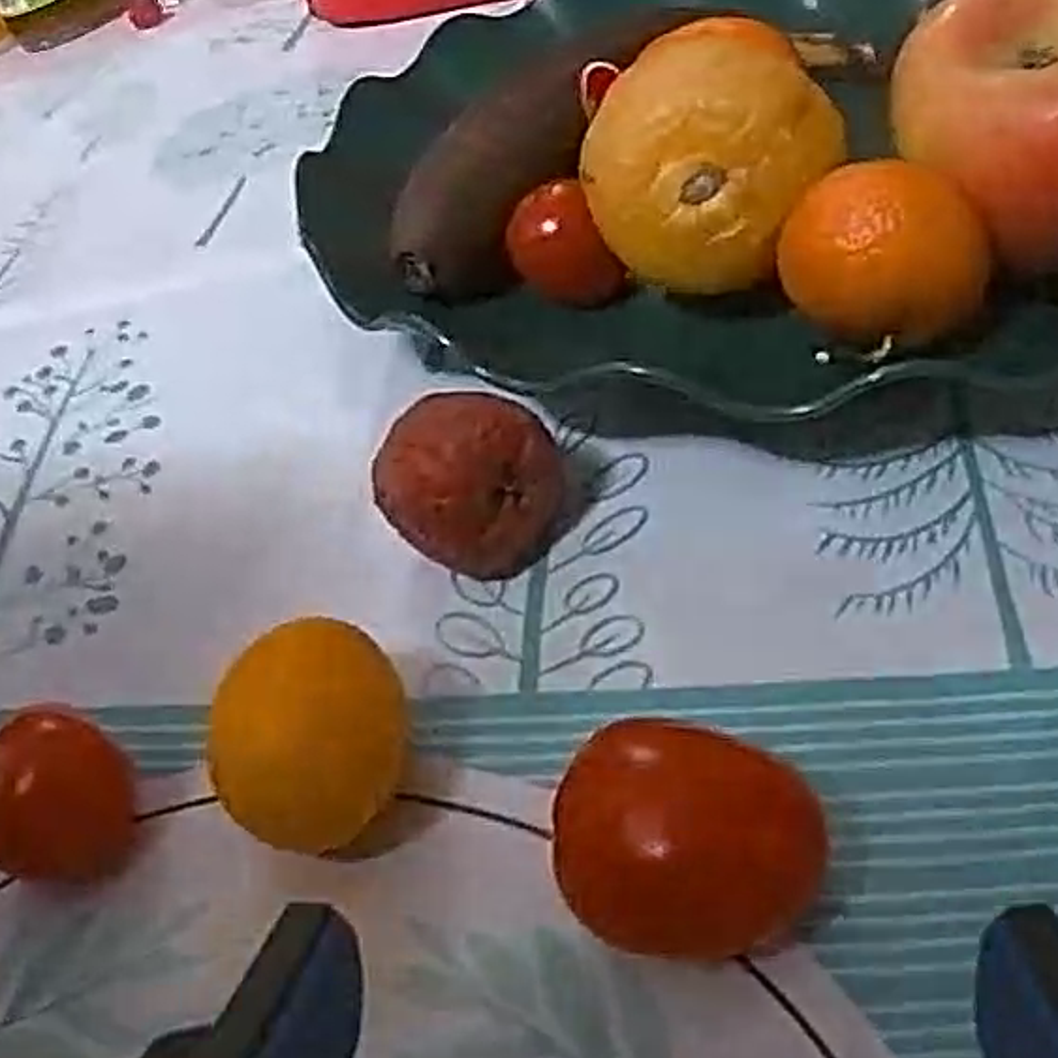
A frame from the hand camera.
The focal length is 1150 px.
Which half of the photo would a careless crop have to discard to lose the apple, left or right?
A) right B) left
A
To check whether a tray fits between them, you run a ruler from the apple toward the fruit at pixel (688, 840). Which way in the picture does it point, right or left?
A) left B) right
A
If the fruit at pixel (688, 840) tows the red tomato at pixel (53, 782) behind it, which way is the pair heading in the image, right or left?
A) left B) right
B
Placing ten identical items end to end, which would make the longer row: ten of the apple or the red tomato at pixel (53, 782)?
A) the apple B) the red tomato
A
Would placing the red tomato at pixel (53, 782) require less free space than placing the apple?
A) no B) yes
B
